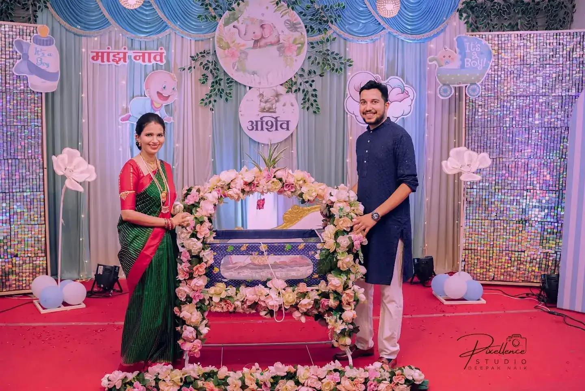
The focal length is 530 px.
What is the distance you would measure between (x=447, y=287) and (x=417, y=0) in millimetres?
2917

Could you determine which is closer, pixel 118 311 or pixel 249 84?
pixel 118 311

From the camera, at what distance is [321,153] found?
5.62 m

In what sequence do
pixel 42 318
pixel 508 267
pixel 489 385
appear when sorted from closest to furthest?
pixel 489 385 < pixel 42 318 < pixel 508 267

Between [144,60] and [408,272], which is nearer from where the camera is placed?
[408,272]

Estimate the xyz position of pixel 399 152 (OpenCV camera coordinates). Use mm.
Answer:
(632, -254, 3160)

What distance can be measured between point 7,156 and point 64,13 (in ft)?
4.99

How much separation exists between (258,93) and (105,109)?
1.57 m

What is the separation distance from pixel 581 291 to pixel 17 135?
199 inches

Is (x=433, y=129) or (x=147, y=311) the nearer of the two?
(x=147, y=311)

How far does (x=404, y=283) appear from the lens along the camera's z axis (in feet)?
17.7

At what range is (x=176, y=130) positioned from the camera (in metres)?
5.46

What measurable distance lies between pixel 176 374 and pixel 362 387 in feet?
3.30

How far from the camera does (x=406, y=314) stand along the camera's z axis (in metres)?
4.38

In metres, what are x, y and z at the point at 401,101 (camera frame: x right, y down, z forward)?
(1.13, -0.97, 5.53)

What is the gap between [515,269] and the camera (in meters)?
5.18

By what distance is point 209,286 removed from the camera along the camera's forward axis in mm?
3037

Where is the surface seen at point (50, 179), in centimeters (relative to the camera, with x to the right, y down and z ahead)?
(-242, -16, 533)

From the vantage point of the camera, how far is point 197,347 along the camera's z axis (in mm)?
2990

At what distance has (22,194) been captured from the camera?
4.90 meters

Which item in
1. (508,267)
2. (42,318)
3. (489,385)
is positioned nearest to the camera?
(489,385)

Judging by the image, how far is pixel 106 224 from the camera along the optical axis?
5.52 metres

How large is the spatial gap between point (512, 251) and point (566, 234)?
735 mm
